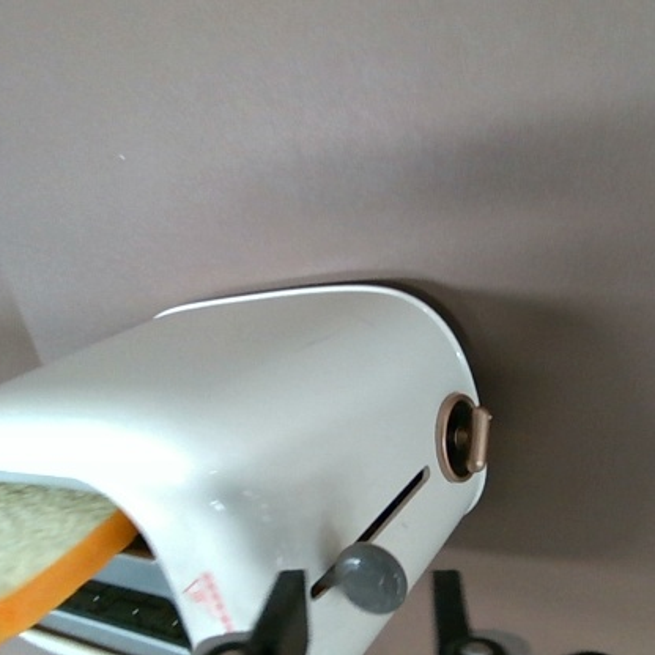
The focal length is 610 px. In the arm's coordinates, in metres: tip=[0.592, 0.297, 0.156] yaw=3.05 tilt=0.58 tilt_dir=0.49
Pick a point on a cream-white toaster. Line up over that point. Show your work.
Cream-white toaster: pixel (270, 425)
Where the gripper would land: (554, 363)
Offset right in the picture ≈ -0.054 m
Offset up in the picture ≈ 0.019 m, after correcting for the viewing angle (in raw pixels, the point is below the landing spot)
Picture right, in the arm's axes = (cos(yaw), sin(yaw)) = (cos(3.05), sin(3.05)) = (-0.996, 0.091)
Picture up, in the arm's axes = (-sin(yaw), cos(yaw)) = (-0.091, -0.996)
Move = offset right · picture right + offset up · picture up = -0.054 · (-0.996, 0.091) + 0.019 · (-0.091, -0.996) = (0.052, -0.024) m
Goal = tip + move = (0.592, 0.297) + (0.052, -0.024) = (0.644, 0.273) m
Distance to move = √(0.052² + (-0.024)²) = 0.057 m
Lined up before the move (within 0.02 m)? 0.057 ≥ 0.02, so no
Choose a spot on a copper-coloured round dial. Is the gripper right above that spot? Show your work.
Copper-coloured round dial: pixel (465, 438)
Where the gripper would land: (554, 363)
Offset right in the picture ≈ -0.026 m
Offset up in the picture ≈ -0.024 m
Picture right, in the arm's axes = (cos(yaw), sin(yaw)) = (cos(3.05), sin(3.05)) = (-0.996, 0.091)
Picture up, in the arm's axes = (-sin(yaw), cos(yaw)) = (-0.091, -0.996)
Move = offset right · picture right + offset up · picture up = -0.026 · (-0.996, 0.091) + (-0.024) · (-0.091, -0.996) = (0.028, 0.022) m
Goal = tip + move = (0.592, 0.297) + (0.028, 0.022) = (0.620, 0.319) m
Distance to move = √(0.028² + 0.022²) = 0.036 m
Lined up (within 0.02 m)? 0.036 ≥ 0.02, so no
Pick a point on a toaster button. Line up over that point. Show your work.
Toaster button: pixel (373, 578)
Where the gripper would land: (554, 363)
Offset right in the picture ≈ -0.012 m
Offset up in the picture ≈ -0.019 m
Picture right, in the arm's axes = (cos(yaw), sin(yaw)) = (cos(3.05), sin(3.05)) = (-0.996, 0.091)
Picture up, in the arm's axes = (-sin(yaw), cos(yaw)) = (-0.091, -0.996)
Move = offset right · picture right + offset up · picture up = -0.012 · (-0.996, 0.091) + (-0.019) · (-0.091, -0.996) = (0.014, 0.018) m
Goal = tip + move = (0.592, 0.297) + (0.014, 0.018) = (0.606, 0.315) m
Distance to move = √(0.014² + 0.018²) = 0.023 m
Lined up before the move (within 0.02 m)? 0.023 ≥ 0.02, so no
